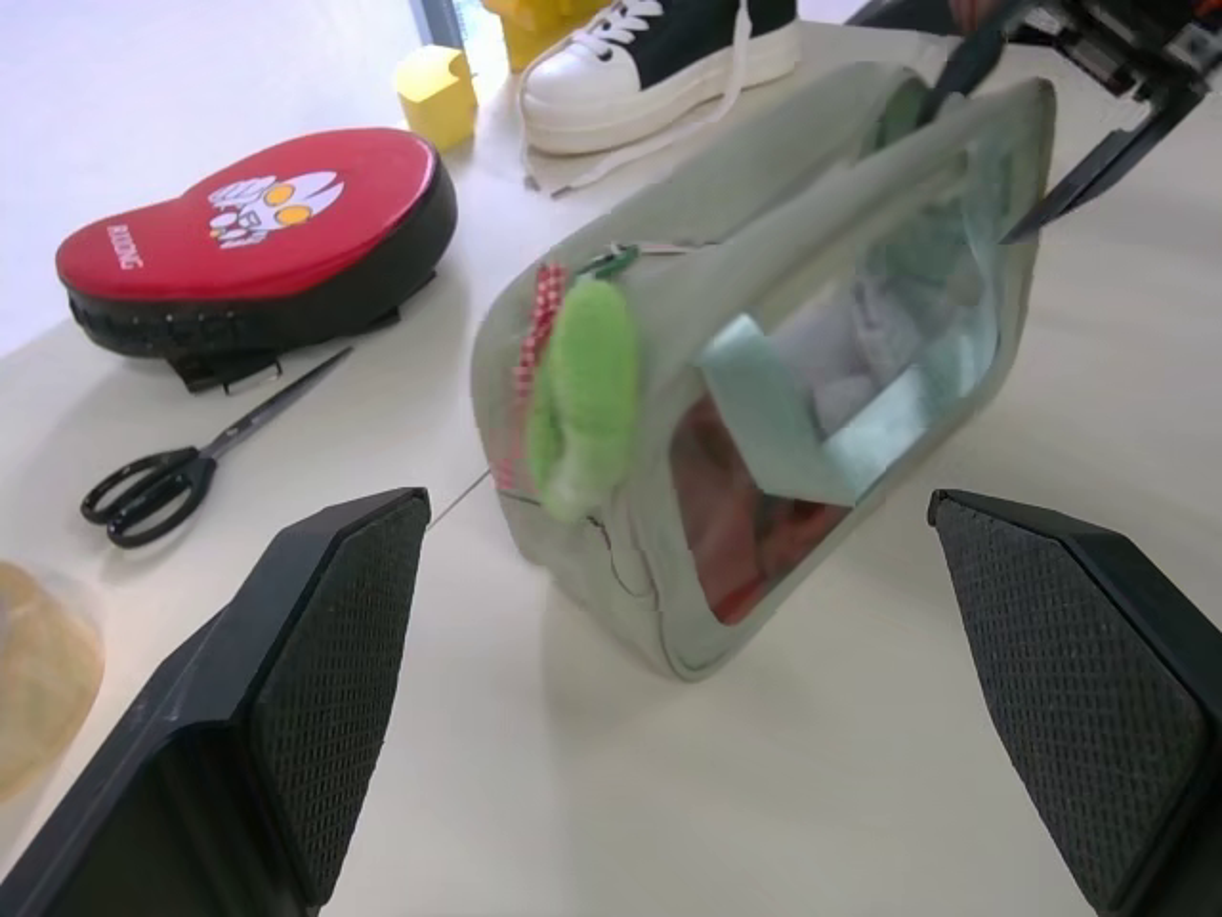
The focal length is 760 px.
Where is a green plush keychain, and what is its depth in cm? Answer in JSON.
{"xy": [583, 400], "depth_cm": 19.0}
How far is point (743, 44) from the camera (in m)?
0.59
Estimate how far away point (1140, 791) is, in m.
0.06
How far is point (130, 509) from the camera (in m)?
0.39
